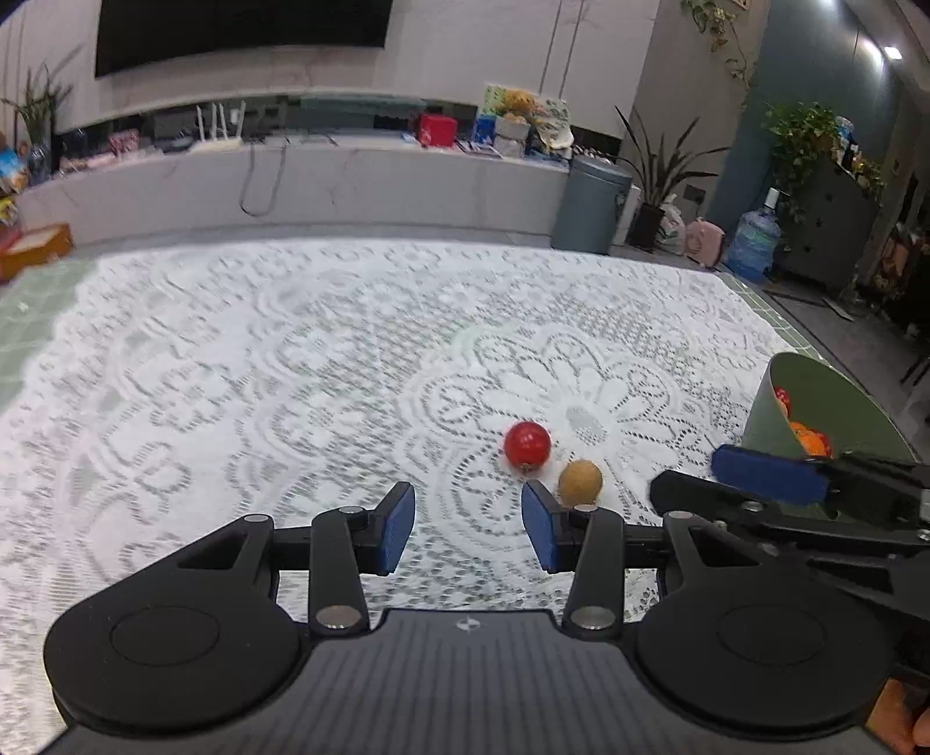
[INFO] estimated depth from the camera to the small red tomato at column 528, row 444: 24.6 centimeters
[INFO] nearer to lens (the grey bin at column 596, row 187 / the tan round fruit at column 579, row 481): the tan round fruit
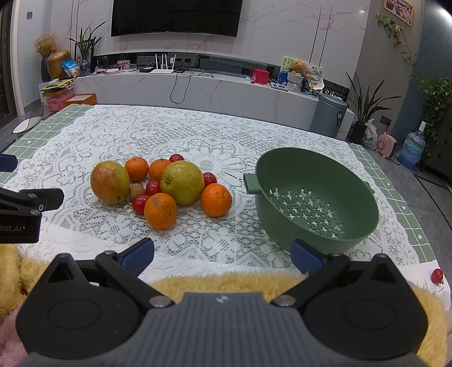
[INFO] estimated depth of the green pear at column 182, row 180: 28.5 centimeters
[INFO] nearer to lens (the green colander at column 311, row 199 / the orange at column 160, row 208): the orange
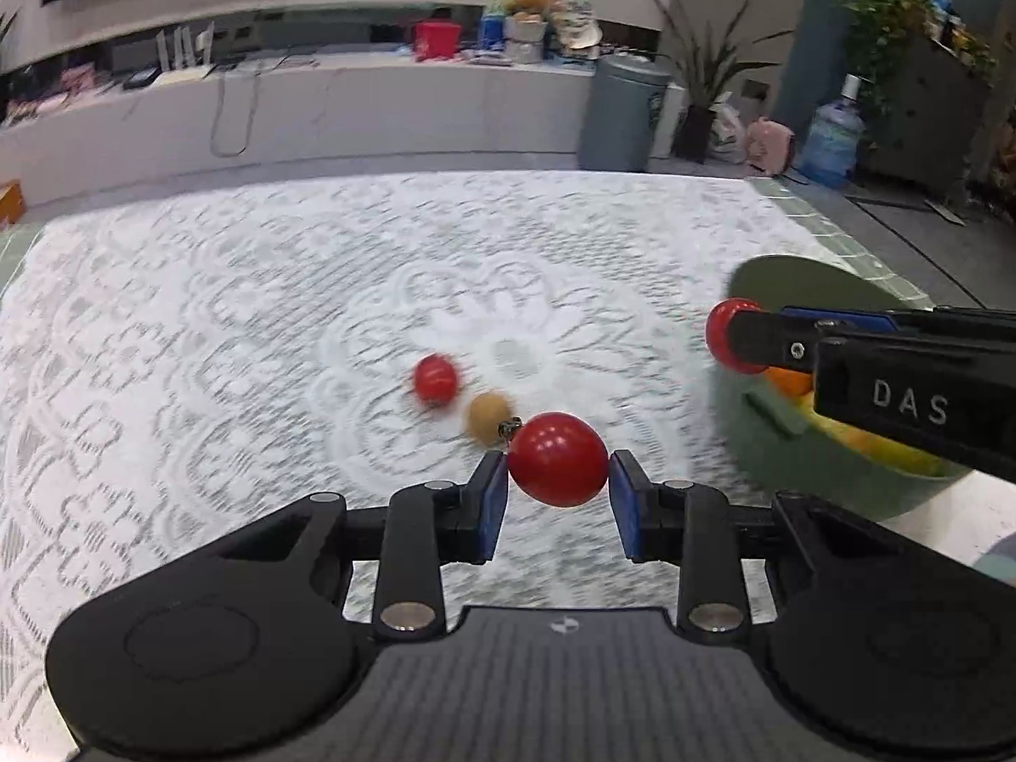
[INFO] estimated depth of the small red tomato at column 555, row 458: 14.5 centimeters
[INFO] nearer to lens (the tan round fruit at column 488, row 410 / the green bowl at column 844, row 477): the green bowl
